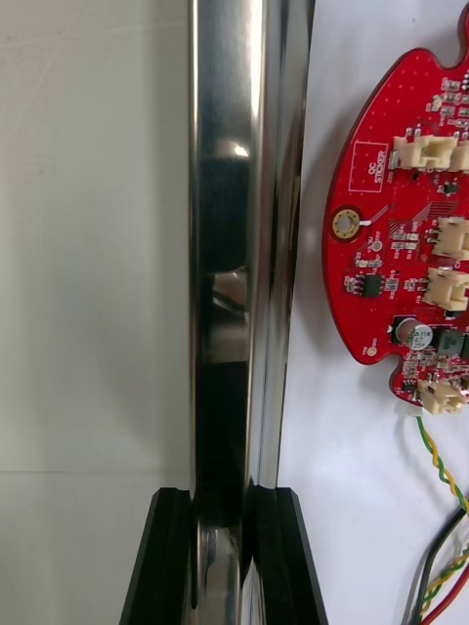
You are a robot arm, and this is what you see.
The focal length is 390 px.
Question: From the camera, how far is the spot at pixel (436, 152), in inches? Return JSON.
Answer: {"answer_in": 3.0}

Question: Quick sanity check: the spot at pixel (353, 311) more than 4 inches out from the camera? Return JSON.
Answer: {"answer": false}

Question: From the camera, how far is the spot at pixel (381, 479), in inches? Return JSON.
Answer: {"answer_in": 4.6}

Question: Give the depth of the spot at pixel (33, 381) relative to the camera. (in inches) Return JSON.
Answer: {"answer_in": 4.2}

